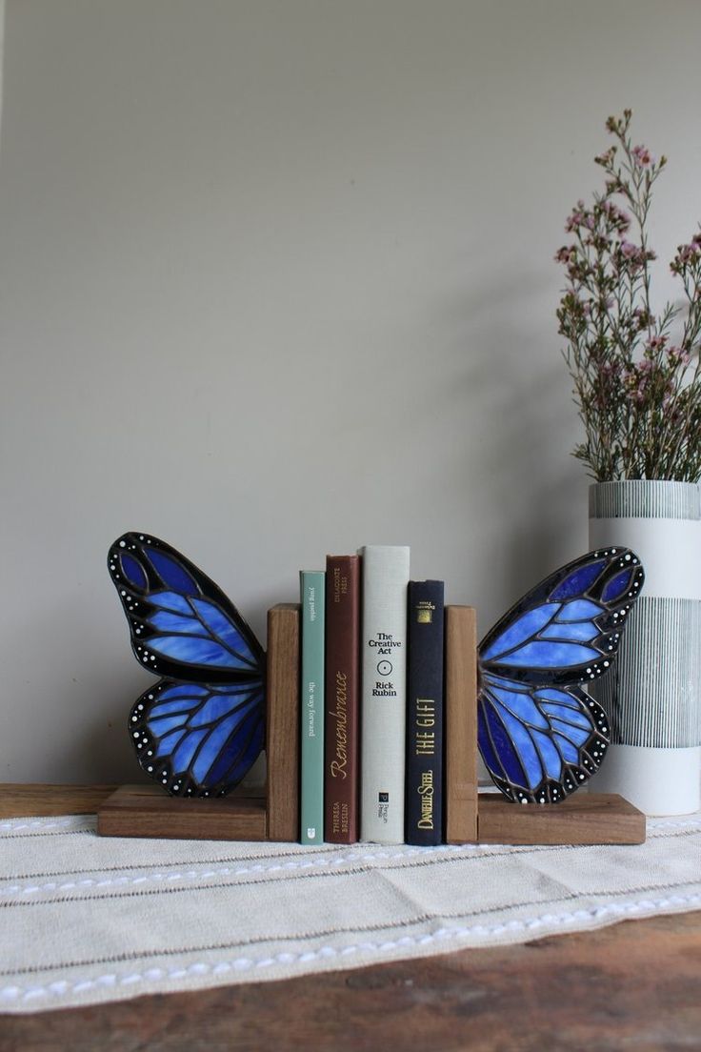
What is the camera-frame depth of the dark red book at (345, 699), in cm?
84.6
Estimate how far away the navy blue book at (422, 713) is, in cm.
84.2
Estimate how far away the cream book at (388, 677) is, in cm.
84.8
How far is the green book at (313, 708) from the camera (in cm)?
84.5
